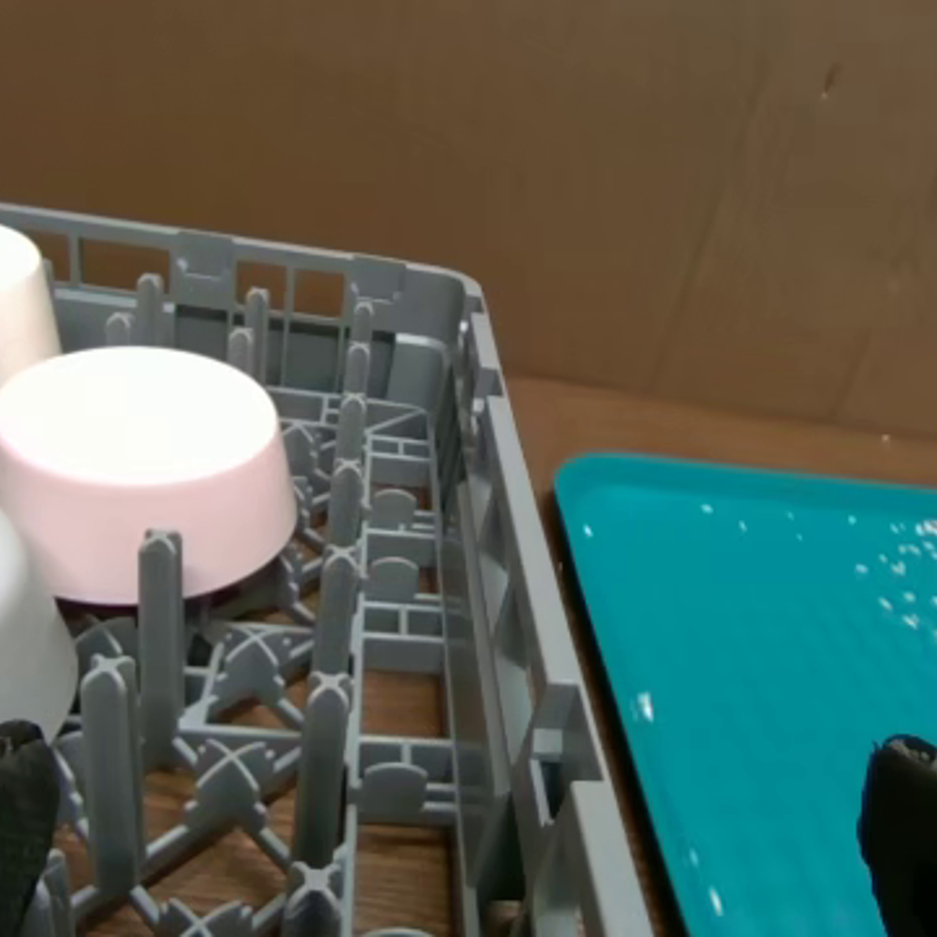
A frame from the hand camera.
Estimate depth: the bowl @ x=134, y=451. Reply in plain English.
It's about 280 mm away.
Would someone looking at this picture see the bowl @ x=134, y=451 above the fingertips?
Yes.
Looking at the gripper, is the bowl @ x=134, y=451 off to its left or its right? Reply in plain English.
That's left.
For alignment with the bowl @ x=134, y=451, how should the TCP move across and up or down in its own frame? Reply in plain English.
It's 108 mm left and 45 mm down.
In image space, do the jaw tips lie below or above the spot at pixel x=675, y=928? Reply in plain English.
The jaw tips appear above the spot at pixel x=675, y=928 in the image.
